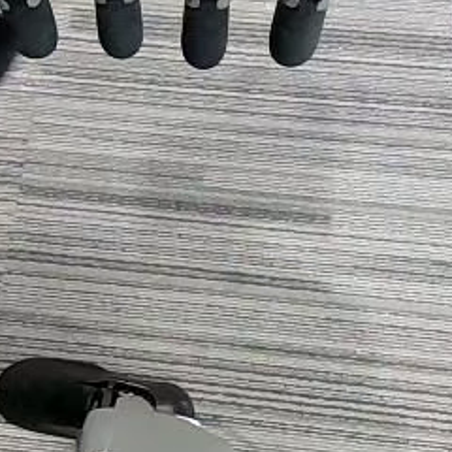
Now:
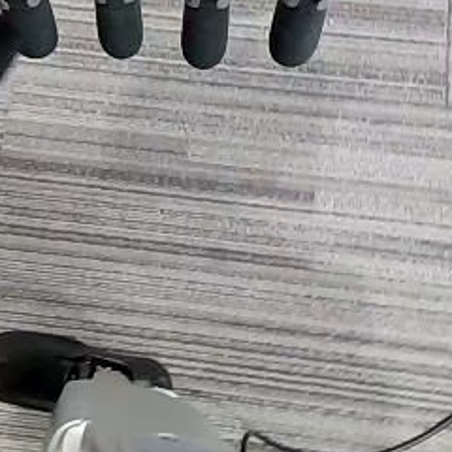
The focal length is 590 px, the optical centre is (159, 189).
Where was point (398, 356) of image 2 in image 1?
[419, 378]
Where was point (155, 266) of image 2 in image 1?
[174, 291]
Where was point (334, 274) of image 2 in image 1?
[352, 296]
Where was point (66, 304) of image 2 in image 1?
[87, 329]
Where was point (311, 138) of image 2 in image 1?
[325, 162]
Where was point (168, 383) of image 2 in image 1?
[190, 407]
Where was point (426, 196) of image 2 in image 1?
[441, 218]
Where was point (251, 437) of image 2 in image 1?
out of view
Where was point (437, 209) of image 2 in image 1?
out of view
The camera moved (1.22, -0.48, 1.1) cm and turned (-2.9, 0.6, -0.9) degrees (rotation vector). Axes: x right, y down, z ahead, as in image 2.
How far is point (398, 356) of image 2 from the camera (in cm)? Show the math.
Same point in image 1: (419, 378)
Lens distortion: small
With the camera's turn undone = (419, 378) rotated by (2.9, -0.6, 0.9) degrees = (405, 349)
Disparity in x = 405 − 398 = 7 px, too small to triangulate
Estimated depth ≈ 55.0 cm
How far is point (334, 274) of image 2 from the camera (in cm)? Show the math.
Same point in image 1: (352, 296)
Lens distortion: small
With the camera's turn undone = (352, 296) rotated by (2.9, -0.6, 0.9) degrees = (342, 268)
Disparity in x = 342 − 334 = 8 px, too small to triangulate
Estimated depth ≈ 56.8 cm
